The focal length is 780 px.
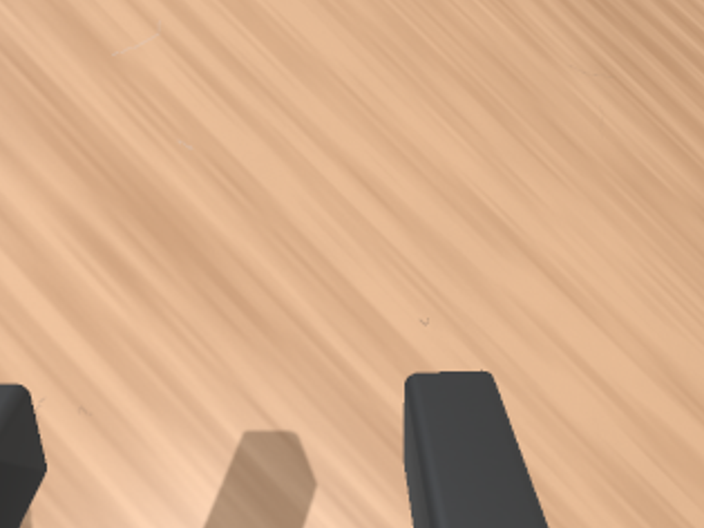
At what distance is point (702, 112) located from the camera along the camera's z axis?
0.27m

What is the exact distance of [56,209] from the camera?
0.614 ft

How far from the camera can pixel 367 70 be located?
0.23 metres

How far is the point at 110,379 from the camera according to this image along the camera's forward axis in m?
0.17

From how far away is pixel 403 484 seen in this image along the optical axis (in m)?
0.18

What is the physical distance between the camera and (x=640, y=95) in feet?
0.86

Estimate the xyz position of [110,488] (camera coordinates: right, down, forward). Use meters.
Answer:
(-0.052, 0.048, 0.165)

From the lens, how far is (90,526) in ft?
0.53

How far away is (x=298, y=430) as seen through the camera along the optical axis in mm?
182

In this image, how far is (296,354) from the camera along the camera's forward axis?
0.19 meters
